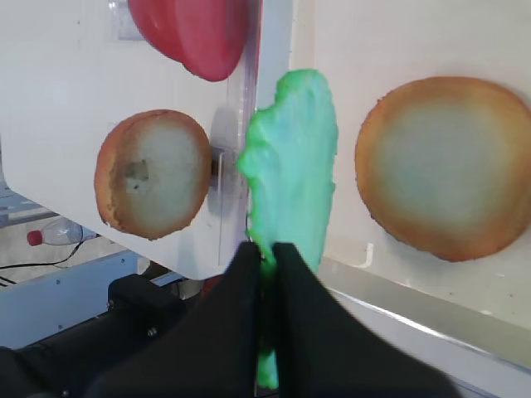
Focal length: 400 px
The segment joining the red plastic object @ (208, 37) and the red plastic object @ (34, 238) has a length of 79.9cm.
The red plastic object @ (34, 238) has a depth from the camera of 87.6cm.
